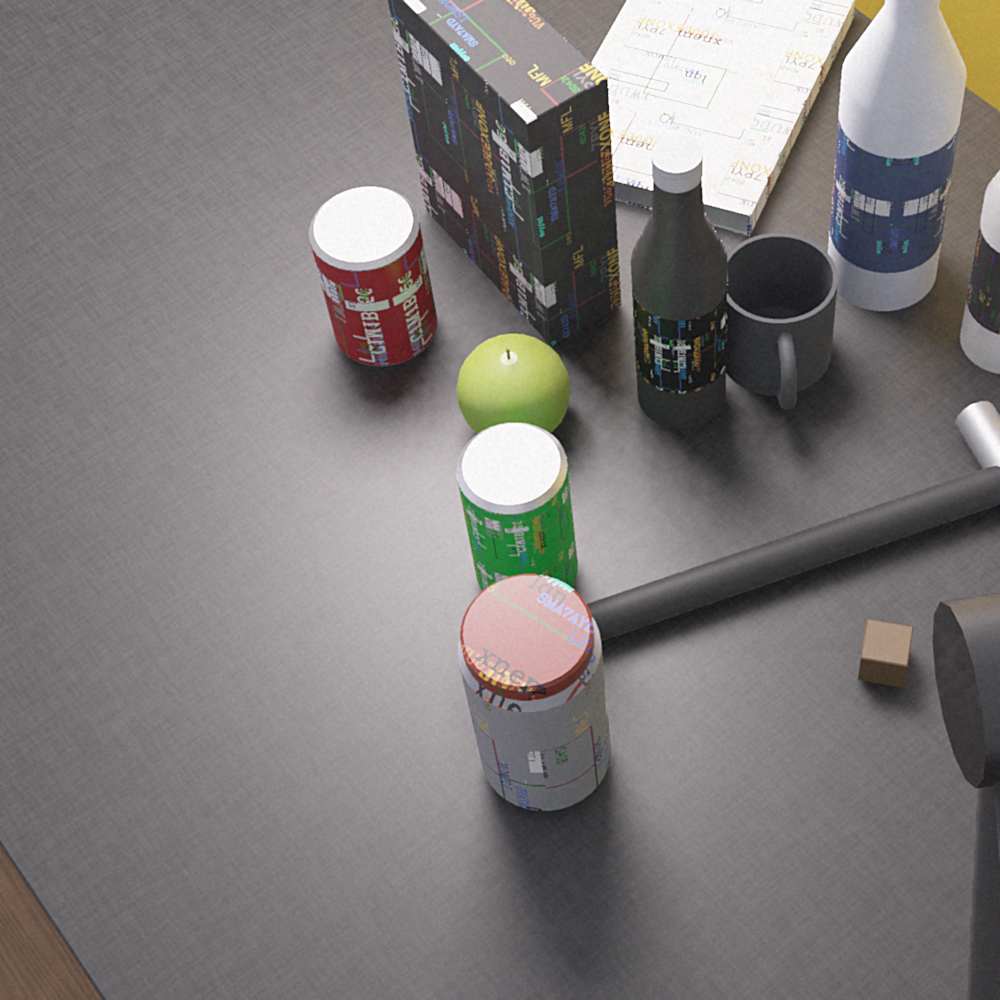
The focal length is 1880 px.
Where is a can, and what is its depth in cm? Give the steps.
Pixel: (374, 275)
Edges: (356, 188), (391, 364)
Apparent size = √((391 − 356)² + (364 − 188)²) = 179 px
Real size ≈ 12.5 cm
Distance from the camera = focal length × real size ÷ apparent size = 1880 × 12.5 ÷ 179 = 131.3 cm
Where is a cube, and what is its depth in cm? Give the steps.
Pixel: (885, 653)
Edges: (880, 683), (890, 623)
Apparent size = √((890 − 880)² + (683 − 623)²) = 61 px
Real size ≈ 3.7 cm
Distance from the camera = focal length × real size ÷ apparent size = 1880 × 3.7 ÷ 61 = 114.0 cm
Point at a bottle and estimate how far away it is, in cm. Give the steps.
Pixel: (679, 295)
Edges: (632, 282), (726, 282)
Apparent size = 726 − 632 = 94 px
Real size ≈ 5.8 cm
Distance from the camera = focal length × real size ÷ apparent size = 1880 × 5.8 ÷ 94 = 116.0 cm
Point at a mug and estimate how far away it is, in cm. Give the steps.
Pixel: (779, 292)
Edges: (781, 406), (782, 233)
Apparent size = √((782 − 781)² + (406 − 233)²) = 173 px
Real size ≈ 12.0 cm
Distance from the camera = focal length × real size ÷ apparent size = 1880 × 12.0 ÷ 173 = 130.4 cm
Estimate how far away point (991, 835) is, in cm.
68.3
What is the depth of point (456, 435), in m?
1.277
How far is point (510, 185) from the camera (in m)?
1.213
